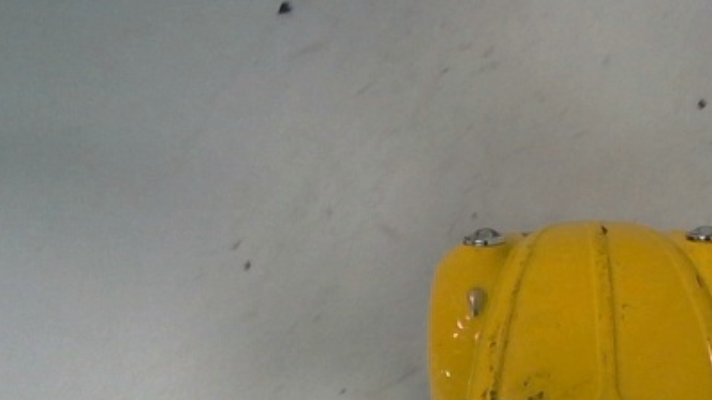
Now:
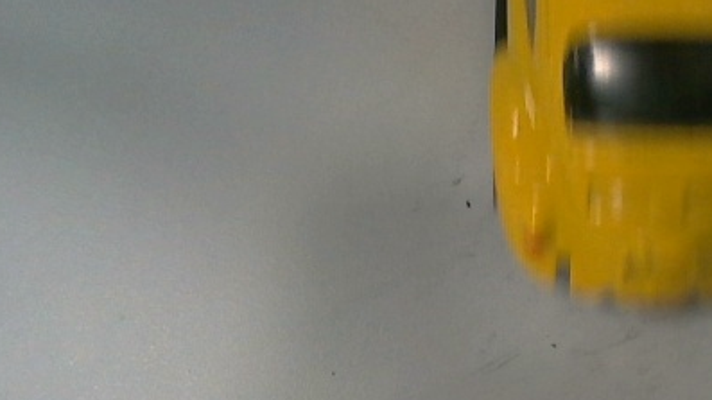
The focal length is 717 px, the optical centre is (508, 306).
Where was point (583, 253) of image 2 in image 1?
moved
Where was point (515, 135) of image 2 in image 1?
moved
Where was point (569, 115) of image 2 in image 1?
moved
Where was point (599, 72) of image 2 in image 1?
moved
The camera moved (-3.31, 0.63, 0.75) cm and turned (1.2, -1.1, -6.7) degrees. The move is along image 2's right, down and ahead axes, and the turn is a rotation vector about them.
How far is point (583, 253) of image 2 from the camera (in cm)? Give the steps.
In image 1: it moved, so can't triangulate
Depth ≈ 9.3 cm
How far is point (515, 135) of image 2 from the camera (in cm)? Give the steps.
In image 1: it moved, so can't triangulate
Depth ≈ 9.4 cm
